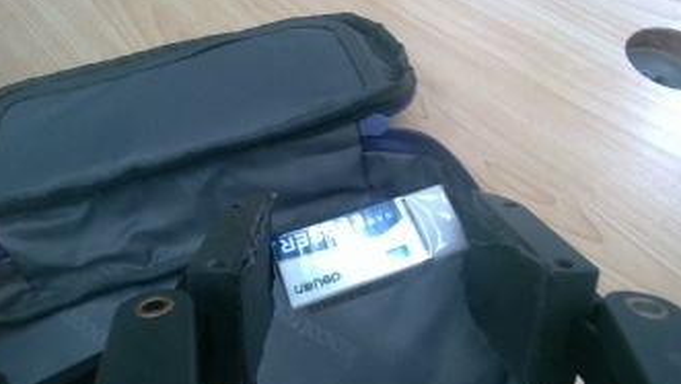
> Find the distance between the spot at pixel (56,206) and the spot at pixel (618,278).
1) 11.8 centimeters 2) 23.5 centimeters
2) 23.5 centimeters
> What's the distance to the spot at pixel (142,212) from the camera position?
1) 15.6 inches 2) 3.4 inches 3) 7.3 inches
3) 7.3 inches
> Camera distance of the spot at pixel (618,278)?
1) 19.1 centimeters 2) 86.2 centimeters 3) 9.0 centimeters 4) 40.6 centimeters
1) 19.1 centimeters
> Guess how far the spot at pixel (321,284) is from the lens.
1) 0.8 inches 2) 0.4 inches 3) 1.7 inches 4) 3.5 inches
4) 3.5 inches
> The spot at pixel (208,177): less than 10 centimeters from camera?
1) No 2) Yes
1) No
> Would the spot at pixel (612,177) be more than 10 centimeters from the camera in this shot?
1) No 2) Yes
2) Yes
